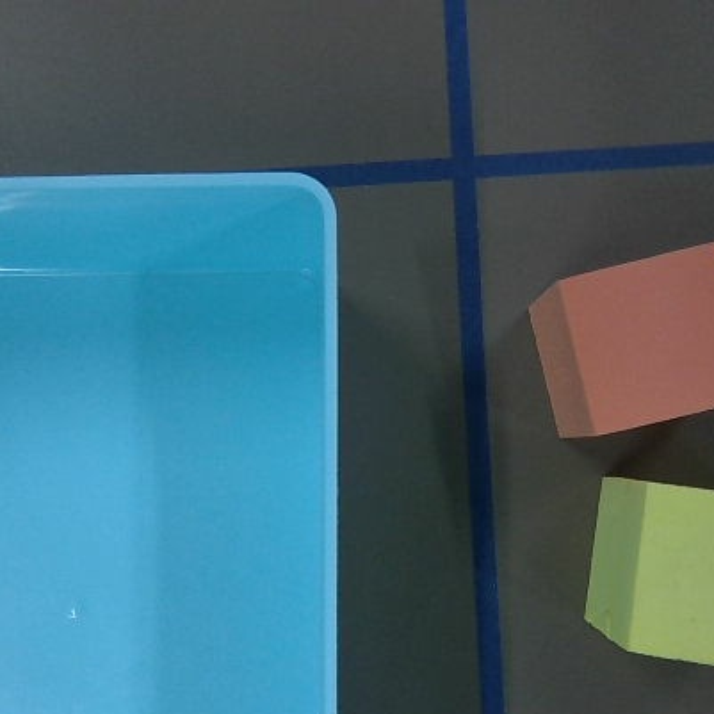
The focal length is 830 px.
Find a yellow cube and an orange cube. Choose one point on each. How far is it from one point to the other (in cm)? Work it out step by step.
Yellow cube: pixel (700, 574), depth ~ 30.6 cm
Orange cube: pixel (645, 339), depth ~ 30.8 cm
Gap in the image plane ~ 8.9 cm
Depth gap = 30.8 - 30.6 = 0.2 cm
Total distance = sqrt(gap in the image plane**2 + depth gap**2) = sqrt(8.9**2 + 0.2**2) = 8.9 cm
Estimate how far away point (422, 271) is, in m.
0.368
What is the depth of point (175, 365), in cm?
36.9
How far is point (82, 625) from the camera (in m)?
0.368
